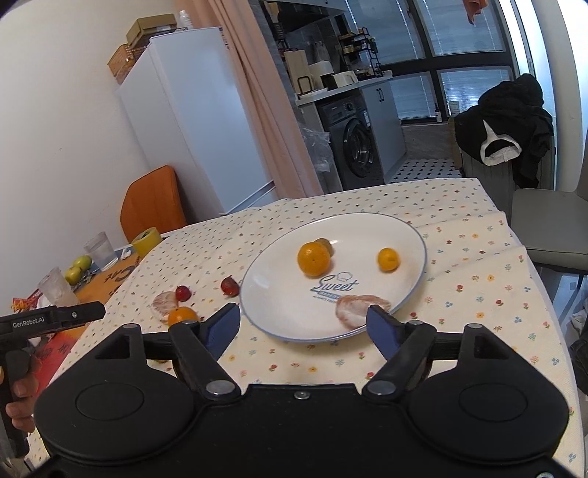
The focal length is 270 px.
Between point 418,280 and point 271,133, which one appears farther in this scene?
point 271,133

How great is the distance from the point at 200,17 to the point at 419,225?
58.09 inches

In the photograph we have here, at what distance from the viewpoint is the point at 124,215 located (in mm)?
1243

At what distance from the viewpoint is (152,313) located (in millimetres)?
391

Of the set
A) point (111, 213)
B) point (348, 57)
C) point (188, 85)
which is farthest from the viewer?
point (348, 57)

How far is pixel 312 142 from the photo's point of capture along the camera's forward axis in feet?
4.931

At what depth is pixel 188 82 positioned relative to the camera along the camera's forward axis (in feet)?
3.051

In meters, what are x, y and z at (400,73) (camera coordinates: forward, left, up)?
(2.228, -0.974, 1.688)

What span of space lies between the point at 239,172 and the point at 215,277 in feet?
2.849

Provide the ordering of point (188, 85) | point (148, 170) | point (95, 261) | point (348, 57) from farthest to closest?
point (348, 57)
point (148, 170)
point (188, 85)
point (95, 261)

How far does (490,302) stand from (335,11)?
8.926ft

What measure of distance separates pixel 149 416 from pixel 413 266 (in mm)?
260

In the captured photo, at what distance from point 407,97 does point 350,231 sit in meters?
2.672

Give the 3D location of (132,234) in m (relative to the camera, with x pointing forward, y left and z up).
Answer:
(1.254, 0.900, 0.047)

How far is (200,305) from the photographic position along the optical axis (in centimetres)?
37.2

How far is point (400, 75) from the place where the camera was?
224.6 centimetres

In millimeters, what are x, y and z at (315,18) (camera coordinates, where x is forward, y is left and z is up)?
(1743, -107, 1902)

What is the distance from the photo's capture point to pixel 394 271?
0.943ft

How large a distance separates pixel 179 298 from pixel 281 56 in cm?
165.8

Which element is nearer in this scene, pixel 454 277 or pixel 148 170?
pixel 454 277

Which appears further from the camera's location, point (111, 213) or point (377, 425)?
point (111, 213)

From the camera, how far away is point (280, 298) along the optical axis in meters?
0.320

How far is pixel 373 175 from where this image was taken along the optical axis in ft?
6.793
